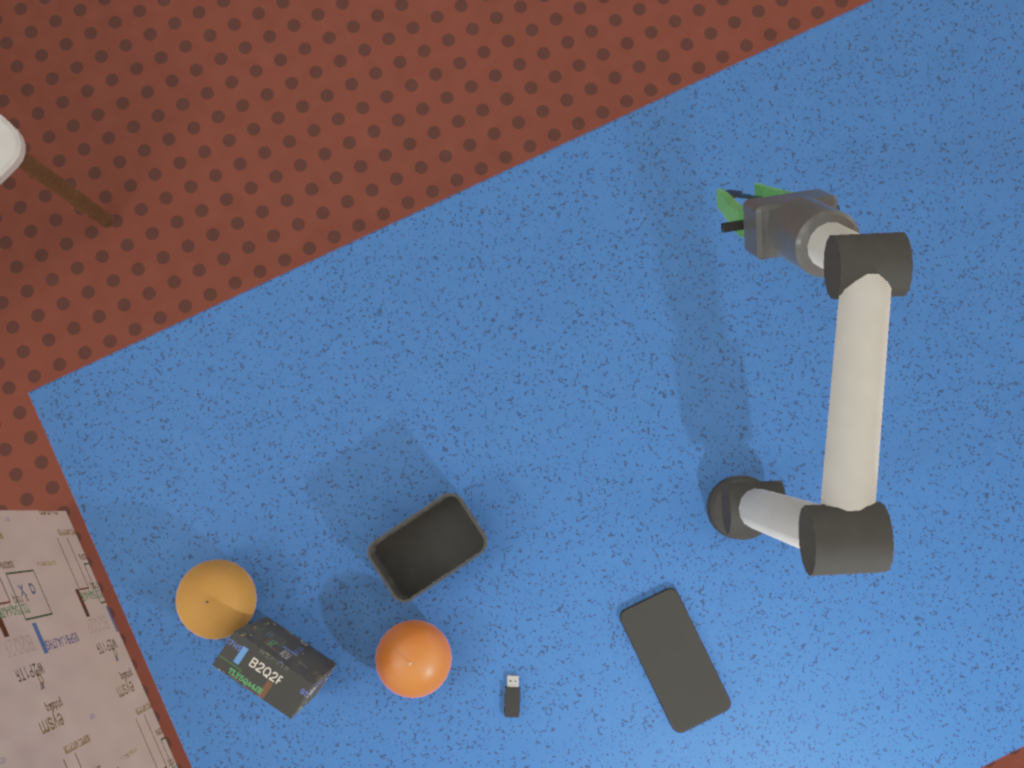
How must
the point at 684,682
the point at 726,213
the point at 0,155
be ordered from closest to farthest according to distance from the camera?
the point at 726,213, the point at 684,682, the point at 0,155

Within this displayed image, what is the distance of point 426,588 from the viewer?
1.256 m

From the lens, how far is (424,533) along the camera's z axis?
1319 millimetres

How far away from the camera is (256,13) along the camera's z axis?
7.736ft

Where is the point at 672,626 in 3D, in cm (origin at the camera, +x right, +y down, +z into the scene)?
(17.2, 25.9, 130.4)

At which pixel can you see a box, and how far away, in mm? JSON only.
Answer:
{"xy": [274, 665], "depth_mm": 1155}

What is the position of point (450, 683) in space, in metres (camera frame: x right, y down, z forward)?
(-0.066, 0.321, 1.306)

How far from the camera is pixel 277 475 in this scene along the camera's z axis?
1329mm

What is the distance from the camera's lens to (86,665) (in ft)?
6.622

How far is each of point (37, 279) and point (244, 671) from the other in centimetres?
139.7

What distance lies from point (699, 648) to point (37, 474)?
1.452 metres

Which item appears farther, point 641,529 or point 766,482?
point 641,529

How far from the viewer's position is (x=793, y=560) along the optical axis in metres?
1.320

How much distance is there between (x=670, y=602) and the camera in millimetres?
1307

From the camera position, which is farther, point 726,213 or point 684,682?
point 684,682

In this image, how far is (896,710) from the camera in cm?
130.4

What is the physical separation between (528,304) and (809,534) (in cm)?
53.4

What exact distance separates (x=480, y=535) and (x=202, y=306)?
1.164m

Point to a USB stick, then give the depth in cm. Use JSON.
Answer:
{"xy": [512, 697], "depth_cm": 129.7}
